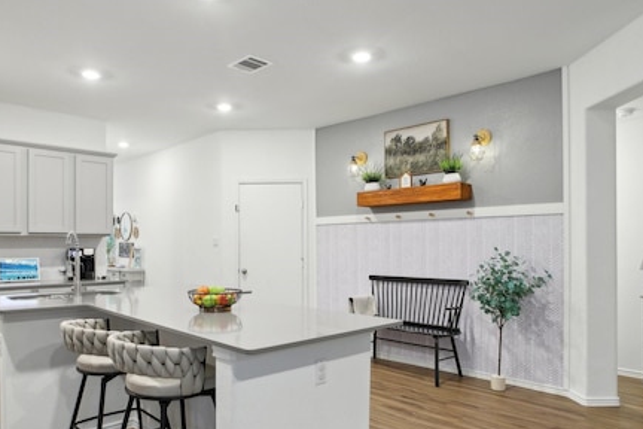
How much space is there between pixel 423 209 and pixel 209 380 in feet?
11.4

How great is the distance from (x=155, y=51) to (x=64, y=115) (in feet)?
7.44

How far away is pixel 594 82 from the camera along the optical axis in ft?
12.9

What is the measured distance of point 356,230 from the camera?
18.9 feet

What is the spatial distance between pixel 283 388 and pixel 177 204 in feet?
17.7

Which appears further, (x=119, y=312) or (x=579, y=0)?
(x=579, y=0)

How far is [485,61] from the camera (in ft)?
13.7

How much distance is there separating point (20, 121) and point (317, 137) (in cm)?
330

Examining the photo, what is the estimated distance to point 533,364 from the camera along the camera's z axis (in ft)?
14.3

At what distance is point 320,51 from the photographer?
3.90 metres

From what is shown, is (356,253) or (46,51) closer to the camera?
(46,51)

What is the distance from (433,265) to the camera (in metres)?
5.10

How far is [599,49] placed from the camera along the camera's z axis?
12.7 feet

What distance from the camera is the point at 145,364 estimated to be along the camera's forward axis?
201cm

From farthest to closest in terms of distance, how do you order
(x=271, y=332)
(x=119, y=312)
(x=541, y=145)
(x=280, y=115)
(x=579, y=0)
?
(x=280, y=115), (x=541, y=145), (x=579, y=0), (x=119, y=312), (x=271, y=332)

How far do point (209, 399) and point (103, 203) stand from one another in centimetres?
369

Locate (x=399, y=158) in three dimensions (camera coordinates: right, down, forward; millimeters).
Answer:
(827, -585, 5410)

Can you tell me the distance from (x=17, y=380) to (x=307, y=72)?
3165 millimetres

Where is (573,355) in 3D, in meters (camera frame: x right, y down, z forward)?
(2.06, 1.16, 4.09)

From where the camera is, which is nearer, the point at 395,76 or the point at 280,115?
the point at 395,76

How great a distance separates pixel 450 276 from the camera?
16.3 feet

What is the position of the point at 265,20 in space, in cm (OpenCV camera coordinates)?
(-38, -127, 335)

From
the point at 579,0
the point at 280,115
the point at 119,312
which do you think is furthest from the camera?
the point at 280,115
